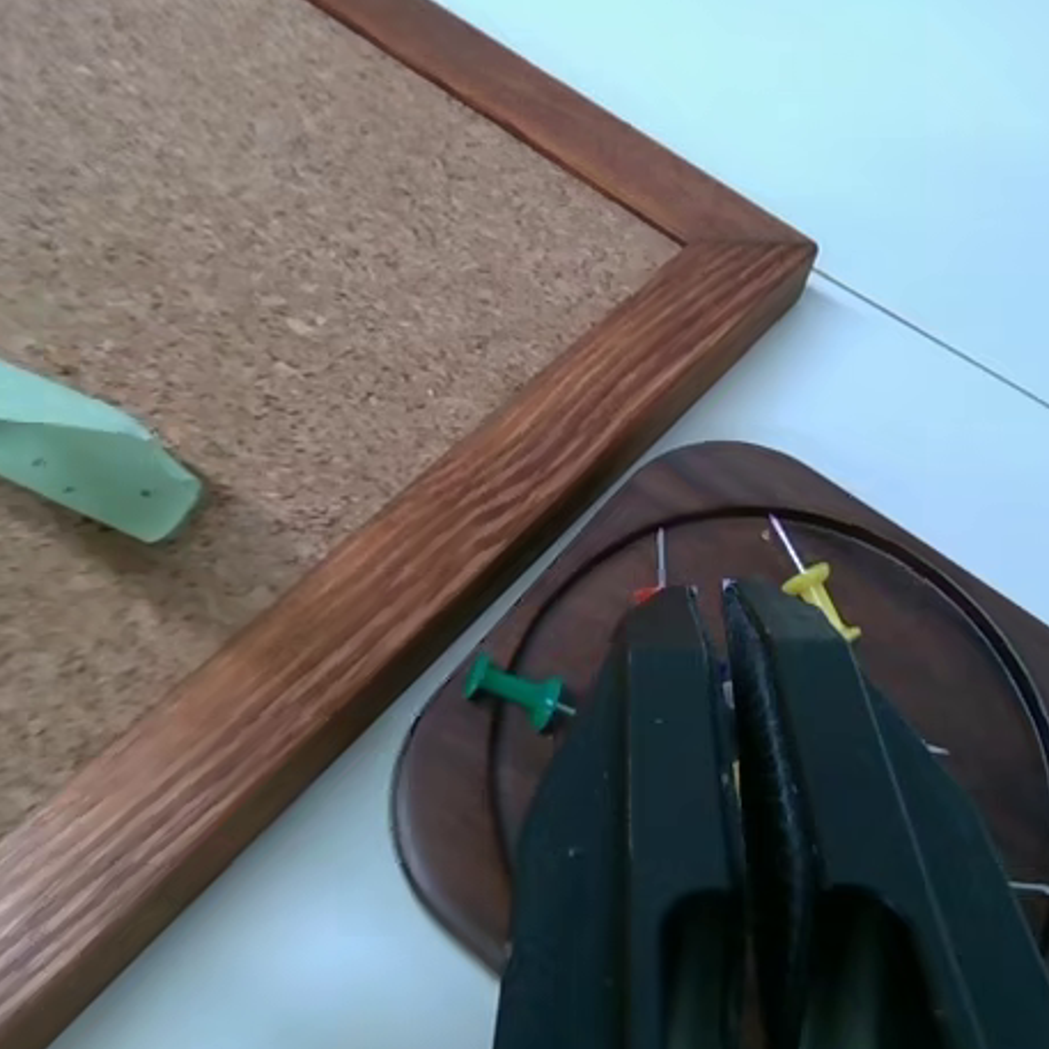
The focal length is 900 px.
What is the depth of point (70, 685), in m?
0.12
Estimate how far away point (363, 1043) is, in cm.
11.1
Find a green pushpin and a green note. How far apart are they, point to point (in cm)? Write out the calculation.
Green pushpin: pixel (535, 698), depth: about 12.9 cm
Green note: pixel (58, 441), depth: about 13.3 cm
Offset in the image plane: about 8.1 cm
Depth offset = 13.3 - 12.9 = 0.4 cm
Straight-line distance = sqrt(offset in the image plane^2 + depth offset^2) = sqrt(8.1^2 + 0.4^2) = 8.1 cm
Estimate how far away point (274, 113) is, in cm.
18.3
